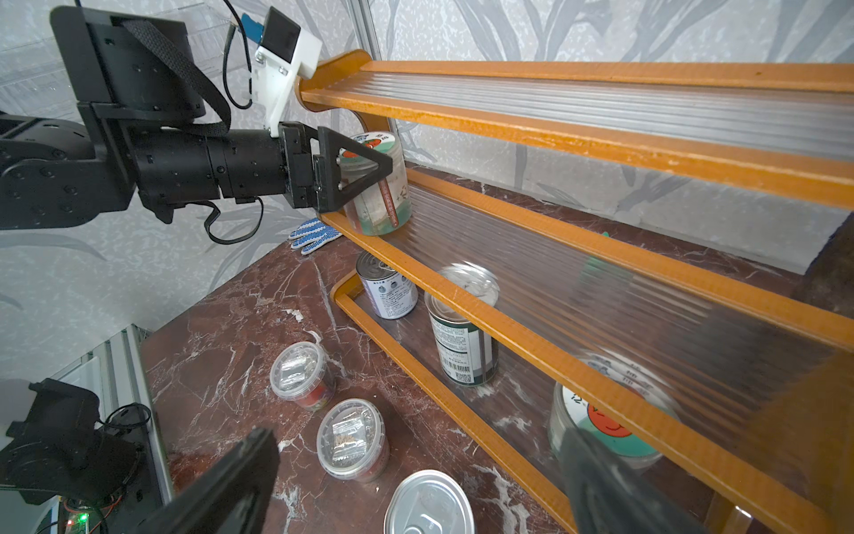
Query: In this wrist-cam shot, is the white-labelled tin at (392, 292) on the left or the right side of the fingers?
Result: left
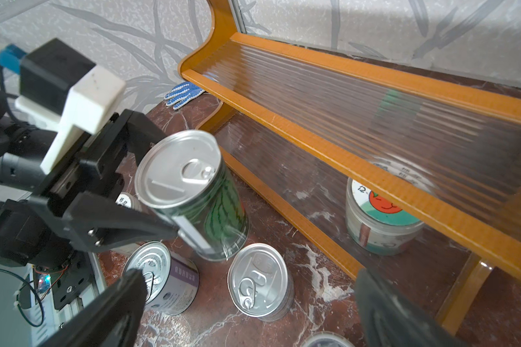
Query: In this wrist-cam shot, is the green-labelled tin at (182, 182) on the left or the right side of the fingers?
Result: left
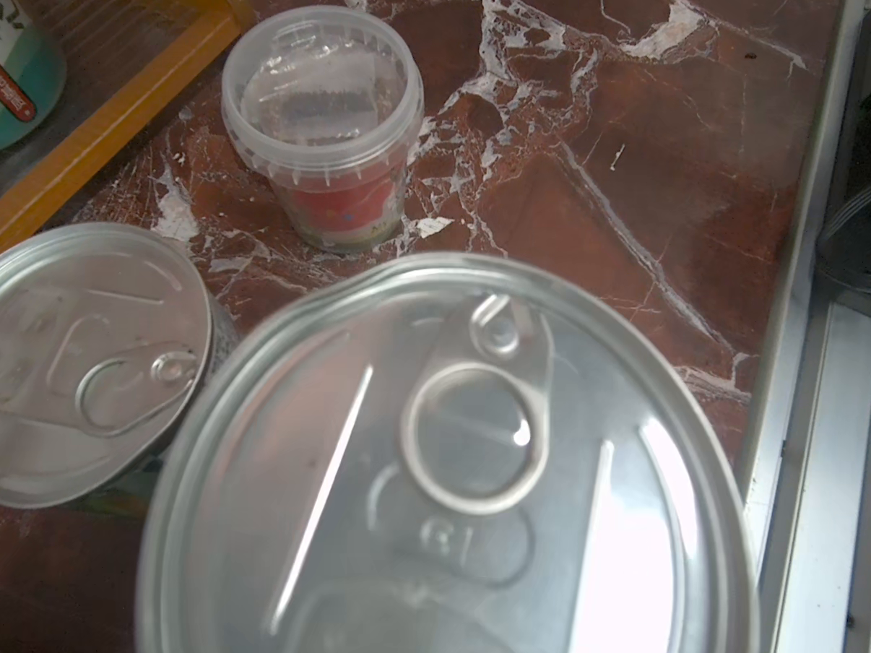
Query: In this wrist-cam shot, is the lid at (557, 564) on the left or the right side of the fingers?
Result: right
